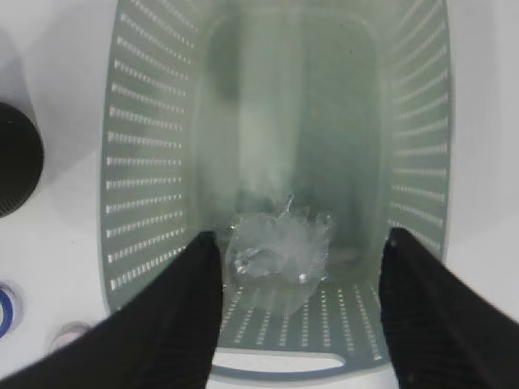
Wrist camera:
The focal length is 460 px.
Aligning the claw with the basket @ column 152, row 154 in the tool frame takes 0.079 metres left and 0.038 metres down.
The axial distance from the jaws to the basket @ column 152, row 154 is 0.136 metres.
